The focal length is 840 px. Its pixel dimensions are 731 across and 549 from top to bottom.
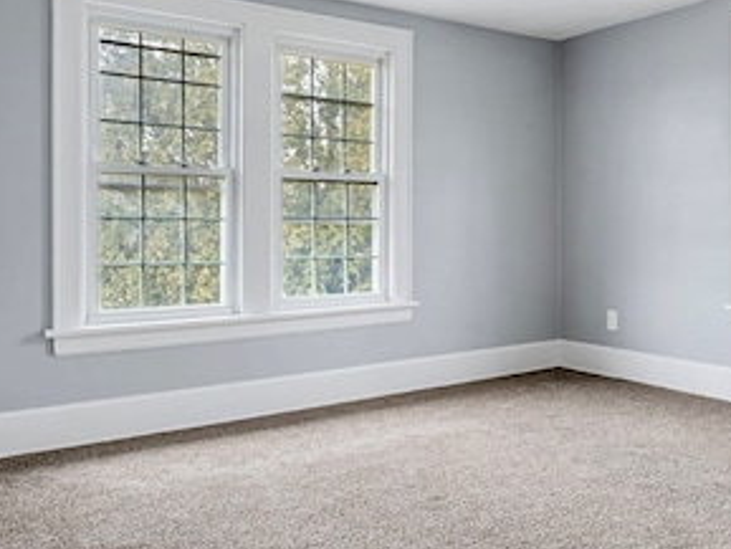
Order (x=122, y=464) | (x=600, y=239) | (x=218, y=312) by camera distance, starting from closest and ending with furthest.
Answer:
(x=122, y=464), (x=218, y=312), (x=600, y=239)

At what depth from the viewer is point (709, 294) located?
4865 millimetres

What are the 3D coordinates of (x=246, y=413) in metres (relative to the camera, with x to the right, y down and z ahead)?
(-0.63, 0.76, 4.78)

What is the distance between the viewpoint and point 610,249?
5589 mm

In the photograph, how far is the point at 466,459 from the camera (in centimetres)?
379

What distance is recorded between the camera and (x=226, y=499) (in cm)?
337

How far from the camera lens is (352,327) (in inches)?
203

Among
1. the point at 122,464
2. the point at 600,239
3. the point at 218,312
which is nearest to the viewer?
the point at 122,464

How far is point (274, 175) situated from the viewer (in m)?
4.85

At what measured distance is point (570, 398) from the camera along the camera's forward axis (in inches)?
195

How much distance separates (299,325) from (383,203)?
3.17ft

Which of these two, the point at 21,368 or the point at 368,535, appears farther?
the point at 21,368

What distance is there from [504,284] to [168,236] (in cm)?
234

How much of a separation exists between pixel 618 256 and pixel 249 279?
2460 mm

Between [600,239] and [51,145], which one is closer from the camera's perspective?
[51,145]

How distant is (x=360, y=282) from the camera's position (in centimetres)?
531

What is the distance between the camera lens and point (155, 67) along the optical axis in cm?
459

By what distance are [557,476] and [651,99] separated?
9.28 feet

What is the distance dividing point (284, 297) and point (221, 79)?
4.13 feet

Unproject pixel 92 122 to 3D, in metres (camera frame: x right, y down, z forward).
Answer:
(-1.32, -0.75, 4.38)

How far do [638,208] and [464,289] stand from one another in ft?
4.20

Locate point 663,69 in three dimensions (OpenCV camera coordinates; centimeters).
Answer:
(190, -130, 511)

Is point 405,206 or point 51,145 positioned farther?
point 405,206
